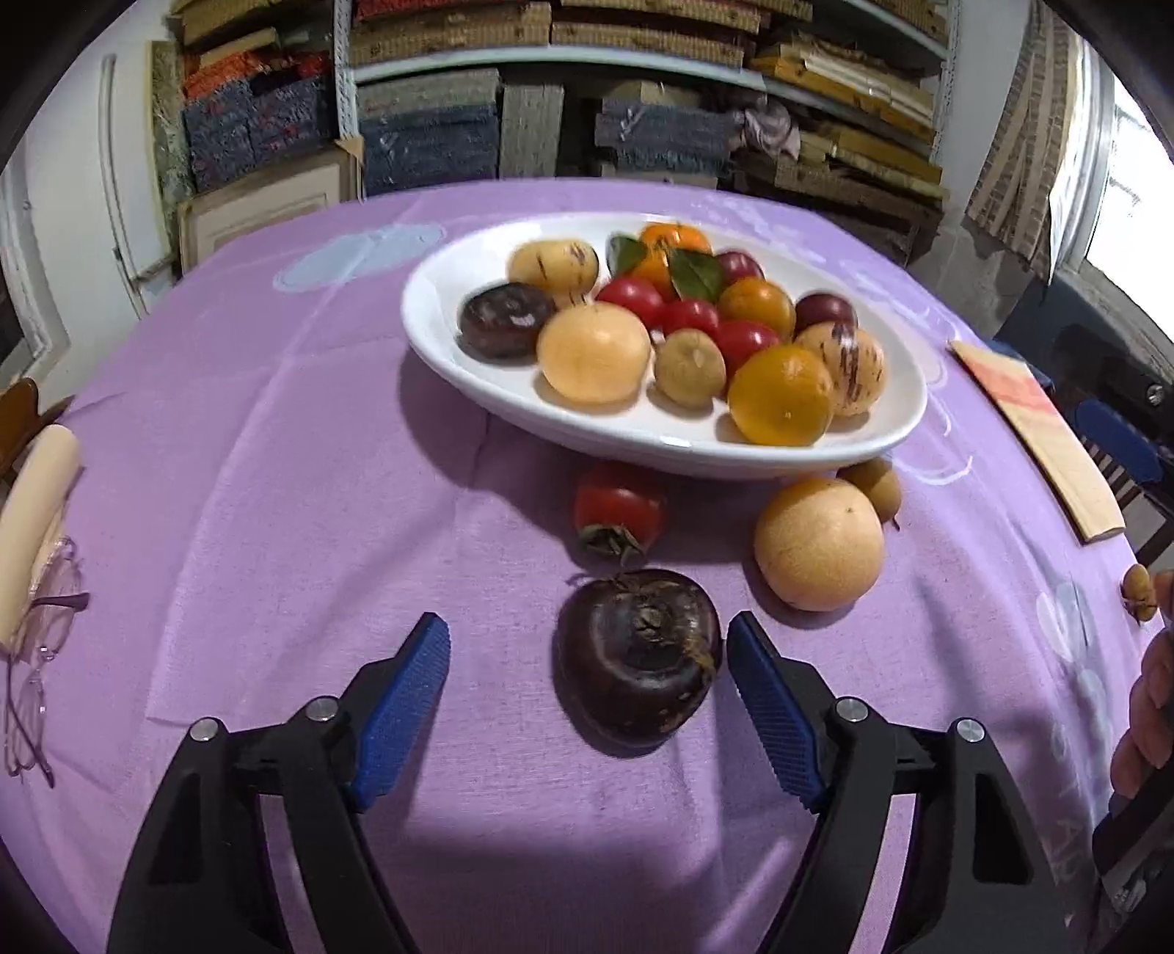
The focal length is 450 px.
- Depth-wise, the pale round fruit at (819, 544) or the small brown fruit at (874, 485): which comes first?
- The pale round fruit
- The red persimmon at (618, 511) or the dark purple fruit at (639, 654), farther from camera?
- The red persimmon
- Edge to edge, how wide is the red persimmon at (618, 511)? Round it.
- 3 cm
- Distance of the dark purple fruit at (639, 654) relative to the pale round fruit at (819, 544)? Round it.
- 6 cm
